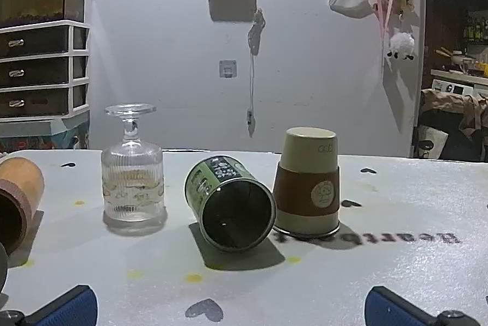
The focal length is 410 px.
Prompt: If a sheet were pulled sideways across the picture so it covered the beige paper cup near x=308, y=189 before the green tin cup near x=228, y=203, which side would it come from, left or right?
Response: right

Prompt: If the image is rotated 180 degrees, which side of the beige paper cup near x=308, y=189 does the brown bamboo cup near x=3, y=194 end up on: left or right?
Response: right

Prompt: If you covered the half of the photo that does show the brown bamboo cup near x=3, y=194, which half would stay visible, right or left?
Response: right

